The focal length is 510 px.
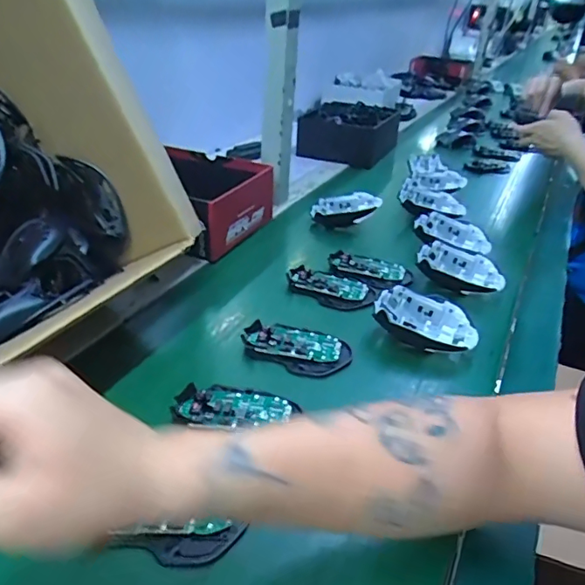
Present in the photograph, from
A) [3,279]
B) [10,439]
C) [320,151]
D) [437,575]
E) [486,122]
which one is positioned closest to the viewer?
[10,439]

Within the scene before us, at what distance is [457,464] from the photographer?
0.987 ft

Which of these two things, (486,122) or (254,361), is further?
(486,122)

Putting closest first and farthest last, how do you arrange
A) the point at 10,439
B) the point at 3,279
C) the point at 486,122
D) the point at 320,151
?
the point at 10,439
the point at 3,279
the point at 320,151
the point at 486,122

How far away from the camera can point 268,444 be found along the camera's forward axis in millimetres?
277

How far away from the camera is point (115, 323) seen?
1.996ft

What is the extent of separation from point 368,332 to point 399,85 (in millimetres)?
1549

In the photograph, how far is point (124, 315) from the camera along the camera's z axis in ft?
2.000

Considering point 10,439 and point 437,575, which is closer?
point 10,439

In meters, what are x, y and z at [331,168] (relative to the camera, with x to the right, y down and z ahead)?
(0.085, -0.271, 1.126)

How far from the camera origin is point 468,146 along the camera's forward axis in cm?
128.2

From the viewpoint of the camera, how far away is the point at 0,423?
0.213m

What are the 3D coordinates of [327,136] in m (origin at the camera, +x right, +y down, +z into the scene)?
(0.079, -0.347, 1.142)

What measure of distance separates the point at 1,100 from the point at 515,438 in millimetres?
581

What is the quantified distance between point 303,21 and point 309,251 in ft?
5.499

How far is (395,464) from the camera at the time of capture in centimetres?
29.4

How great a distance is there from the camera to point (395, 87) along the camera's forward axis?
6.100ft

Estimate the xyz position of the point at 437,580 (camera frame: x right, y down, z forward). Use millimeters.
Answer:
(99, 196, 349)

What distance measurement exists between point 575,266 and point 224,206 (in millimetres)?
730

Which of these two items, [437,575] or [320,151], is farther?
[320,151]

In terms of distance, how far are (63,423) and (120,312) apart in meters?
0.404

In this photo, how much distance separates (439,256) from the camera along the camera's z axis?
28.21 inches

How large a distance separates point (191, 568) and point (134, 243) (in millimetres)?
334
